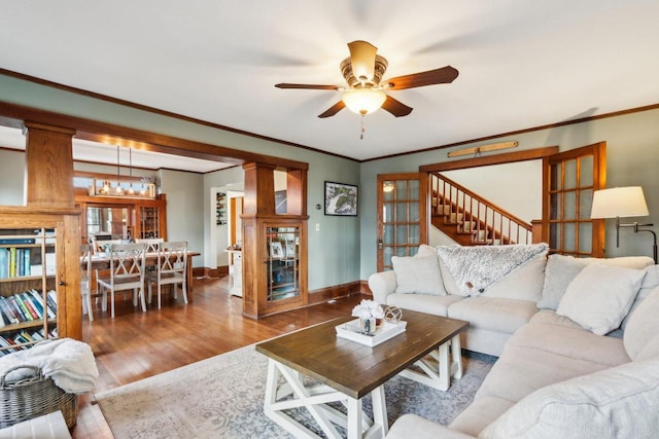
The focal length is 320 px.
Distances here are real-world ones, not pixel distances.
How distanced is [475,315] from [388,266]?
250 centimetres

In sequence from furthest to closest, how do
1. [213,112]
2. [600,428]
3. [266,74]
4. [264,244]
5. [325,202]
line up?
[325,202] > [264,244] > [213,112] > [266,74] > [600,428]

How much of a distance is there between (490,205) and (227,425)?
17.7 ft

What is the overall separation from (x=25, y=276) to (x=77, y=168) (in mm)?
4420

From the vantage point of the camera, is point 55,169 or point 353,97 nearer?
point 353,97

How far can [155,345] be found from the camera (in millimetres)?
3143

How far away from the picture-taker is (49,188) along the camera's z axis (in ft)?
8.44

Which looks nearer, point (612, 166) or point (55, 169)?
point (55, 169)

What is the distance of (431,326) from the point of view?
2354 millimetres

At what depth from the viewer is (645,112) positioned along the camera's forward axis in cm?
324

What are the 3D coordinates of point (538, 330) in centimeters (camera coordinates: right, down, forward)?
(140, 75, 216)

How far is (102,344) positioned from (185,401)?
1.63m

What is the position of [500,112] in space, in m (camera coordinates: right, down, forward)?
(1.80, -1.12, 3.36)

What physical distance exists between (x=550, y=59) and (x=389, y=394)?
2.62 metres

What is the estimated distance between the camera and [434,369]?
8.00 ft

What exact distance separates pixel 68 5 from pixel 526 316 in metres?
3.65

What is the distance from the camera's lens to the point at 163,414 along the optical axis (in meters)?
2.03

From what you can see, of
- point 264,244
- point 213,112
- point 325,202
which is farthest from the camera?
point 325,202

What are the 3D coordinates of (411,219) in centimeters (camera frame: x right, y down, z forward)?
(129, 0, 506)

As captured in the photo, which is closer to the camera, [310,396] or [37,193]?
[310,396]

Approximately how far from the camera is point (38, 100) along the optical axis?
2568 mm

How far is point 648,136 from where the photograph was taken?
3.23m

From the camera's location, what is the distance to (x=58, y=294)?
8.32ft
